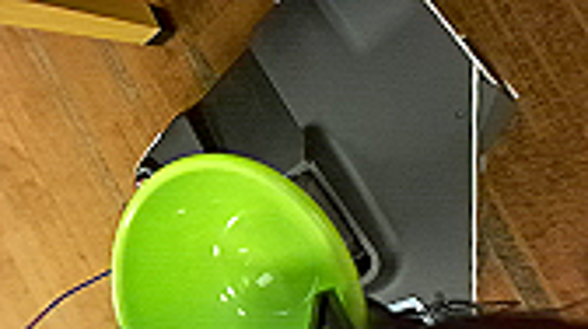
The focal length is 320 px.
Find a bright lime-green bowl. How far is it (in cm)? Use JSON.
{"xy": [229, 250], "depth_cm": 16.5}
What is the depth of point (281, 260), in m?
0.157
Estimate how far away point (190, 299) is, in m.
0.161
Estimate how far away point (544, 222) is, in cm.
60.2
